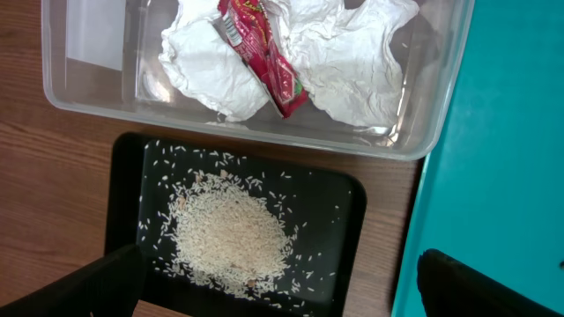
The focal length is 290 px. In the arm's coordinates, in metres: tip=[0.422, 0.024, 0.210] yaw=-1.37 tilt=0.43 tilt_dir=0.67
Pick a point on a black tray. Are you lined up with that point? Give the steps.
Black tray: at (323, 189)
Where the gripper would land: (321, 176)
Offset right in the picture ≈ 0.003 m
Offset up in the picture ≈ -0.015 m
Picture right, in the arm's axes = (cos(yaw), sin(yaw)) = (cos(-1.37), sin(-1.37)) = (0.199, -0.980)
Picture up, in the arm's axes = (-sin(yaw), cos(yaw)) = (0.980, 0.199)
Move = offset right · picture right + offset up · picture up = 0.003 · (0.199, -0.980) + (-0.015) · (0.980, 0.199) = (-0.014, -0.006) m
Goal = tip + move = (0.422, 0.024) + (-0.014, -0.006) = (0.408, 0.018) m
Distance to move = √((-0.014)² + (-0.006)²) = 0.015 m
Lined up (within 0.02 m)? 0.015 < 0.02, so yes
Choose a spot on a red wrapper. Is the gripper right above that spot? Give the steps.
Red wrapper: at (245, 20)
Where the gripper would land: (321, 176)
Offset right in the picture ≈ -0.072 m
Offset up in the picture ≈ 0.149 m
Picture right, in the arm's axes = (cos(yaw), sin(yaw)) = (cos(-1.37), sin(-1.37)) = (0.199, -0.980)
Picture up, in the arm's axes = (-sin(yaw), cos(yaw)) = (0.980, 0.199)
Move = offset right · picture right + offset up · picture up = -0.072 · (0.199, -0.980) + 0.149 · (0.980, 0.199) = (0.132, 0.100) m
Goal = tip + move = (0.422, 0.024) + (0.132, 0.100) = (0.554, 0.124) m
Distance to move = √(0.132² + 0.100²) = 0.166 m
Lined up (within 0.02 m)? 0.166 ≥ 0.02, so no
